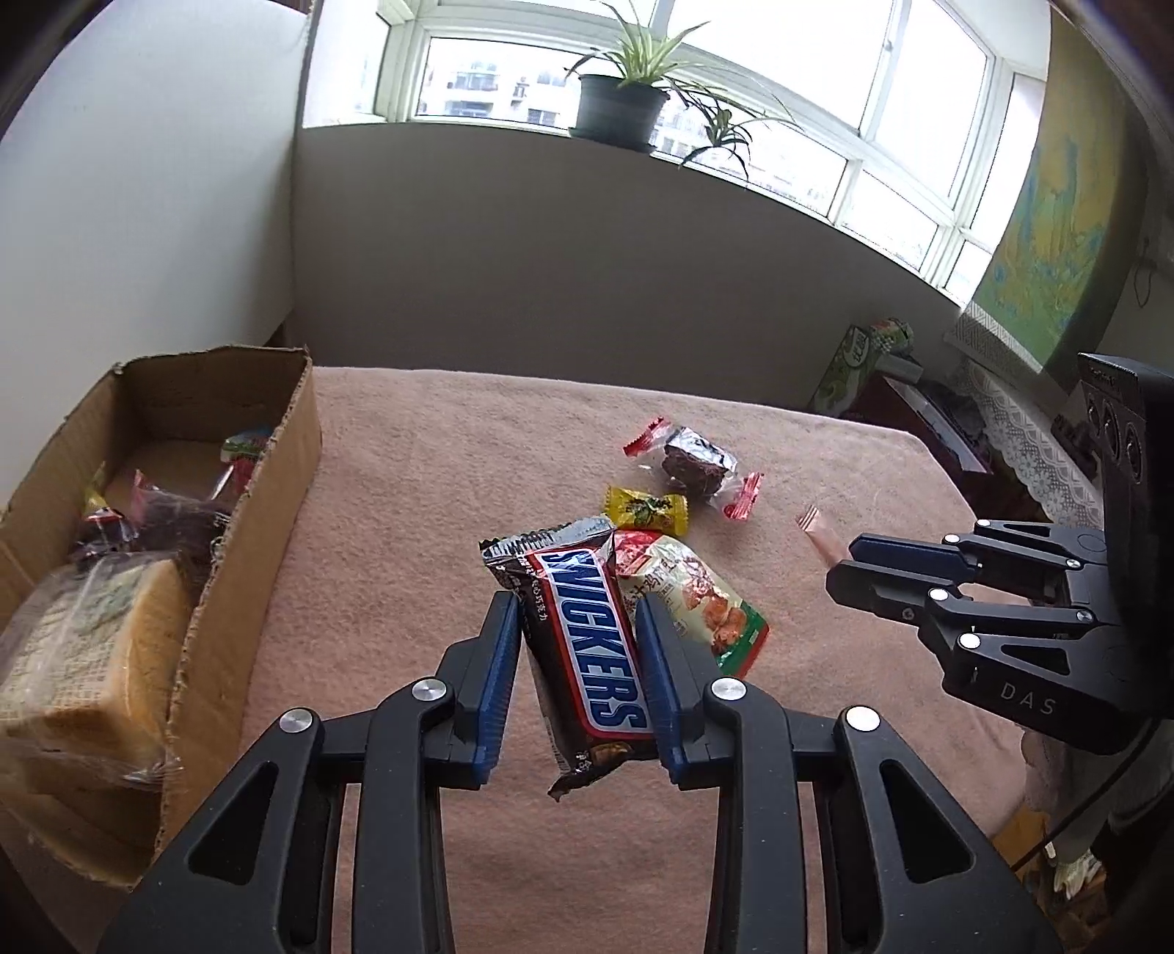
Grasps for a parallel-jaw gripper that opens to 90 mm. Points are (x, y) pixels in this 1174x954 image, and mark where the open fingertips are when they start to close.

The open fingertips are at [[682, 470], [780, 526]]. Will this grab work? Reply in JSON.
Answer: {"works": false, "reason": "finger_hits_object"}

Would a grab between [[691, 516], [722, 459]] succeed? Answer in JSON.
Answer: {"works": true}

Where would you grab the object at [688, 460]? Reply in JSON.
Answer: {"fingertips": [[712, 530], [747, 471]]}

